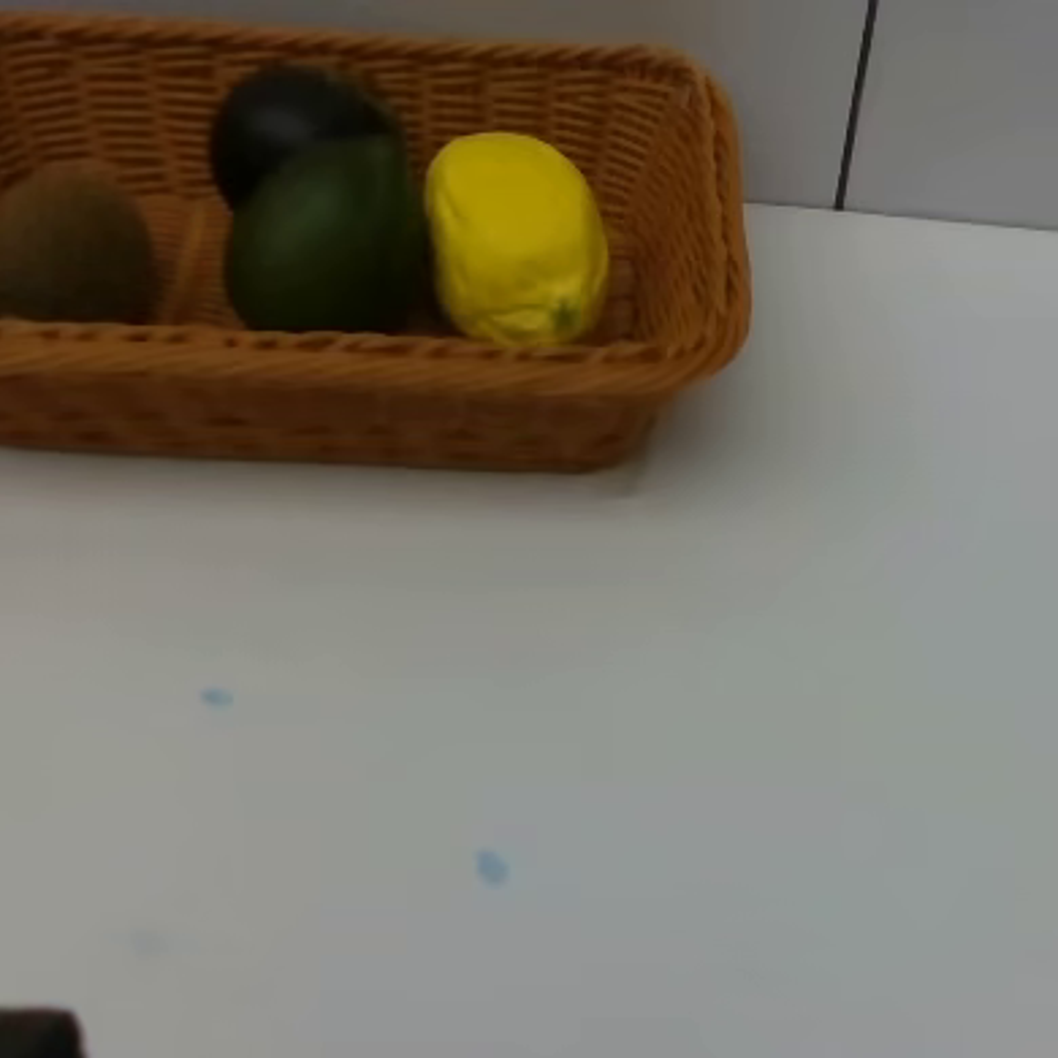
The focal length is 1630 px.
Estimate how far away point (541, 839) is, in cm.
46.0
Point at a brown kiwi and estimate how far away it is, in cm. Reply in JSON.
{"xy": [61, 250], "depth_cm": 52.9}
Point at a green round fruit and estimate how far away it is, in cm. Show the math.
Location: (326, 245)
Endpoints: (231, 234), (424, 234)
Apparent size = 424 − 231 = 193 px
Real size ≈ 6.2 cm
Distance = focal length × real size ÷ apparent size = 1630 × 6.2 ÷ 193 = 52.4 cm
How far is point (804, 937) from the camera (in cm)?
44.4
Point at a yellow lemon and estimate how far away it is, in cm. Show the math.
Location: (519, 237)
Endpoints: (432, 238), (606, 238)
Apparent size = 606 − 432 = 174 px
Real size ≈ 5.9 cm
Distance = focal length × real size ÷ apparent size = 1630 × 5.9 ÷ 174 = 55.3 cm
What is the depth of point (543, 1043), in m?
0.417
